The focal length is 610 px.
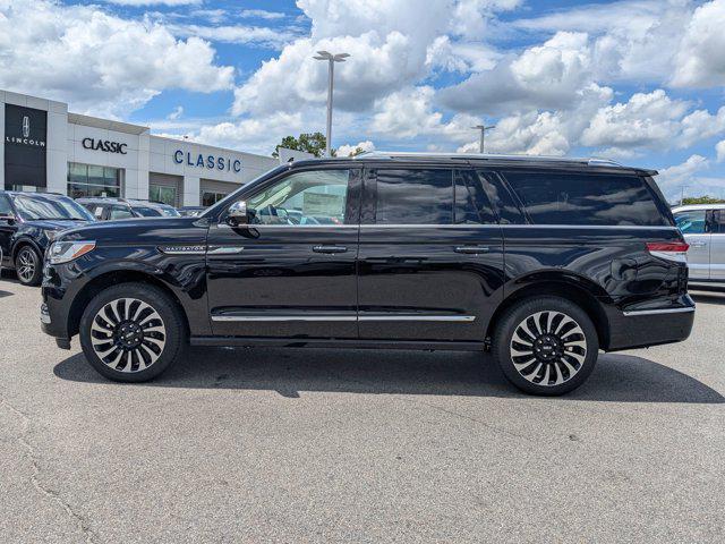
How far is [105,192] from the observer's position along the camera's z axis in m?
35.2

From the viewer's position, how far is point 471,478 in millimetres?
3340

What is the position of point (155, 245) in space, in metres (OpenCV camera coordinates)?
(-1.65, -0.21, 4.83)

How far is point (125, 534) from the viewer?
8.84ft

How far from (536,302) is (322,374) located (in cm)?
194

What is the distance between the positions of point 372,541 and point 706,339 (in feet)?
20.7

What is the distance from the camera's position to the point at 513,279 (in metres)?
4.75

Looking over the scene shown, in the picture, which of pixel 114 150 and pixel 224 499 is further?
pixel 114 150

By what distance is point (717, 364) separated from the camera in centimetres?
614

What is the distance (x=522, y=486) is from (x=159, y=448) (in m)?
2.11

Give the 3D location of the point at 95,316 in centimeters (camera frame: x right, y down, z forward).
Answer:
(-214, 36, 486)

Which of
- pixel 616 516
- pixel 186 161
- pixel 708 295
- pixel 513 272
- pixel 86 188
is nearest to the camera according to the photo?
pixel 616 516

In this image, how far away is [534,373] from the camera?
4.81 metres

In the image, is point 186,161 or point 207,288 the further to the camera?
point 186,161

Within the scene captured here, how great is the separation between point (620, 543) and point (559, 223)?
106 inches

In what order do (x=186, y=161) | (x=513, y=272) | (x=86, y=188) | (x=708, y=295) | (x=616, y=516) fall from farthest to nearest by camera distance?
(x=186, y=161)
(x=86, y=188)
(x=708, y=295)
(x=513, y=272)
(x=616, y=516)

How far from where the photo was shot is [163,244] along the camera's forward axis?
483cm

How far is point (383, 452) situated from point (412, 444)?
9.0 inches

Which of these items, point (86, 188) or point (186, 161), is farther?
point (186, 161)

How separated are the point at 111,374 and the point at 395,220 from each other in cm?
261

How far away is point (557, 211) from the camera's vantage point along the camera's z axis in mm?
4887

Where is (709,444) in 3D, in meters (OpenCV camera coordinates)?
(2.24, 1.12, 3.91)

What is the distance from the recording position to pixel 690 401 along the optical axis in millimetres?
4859
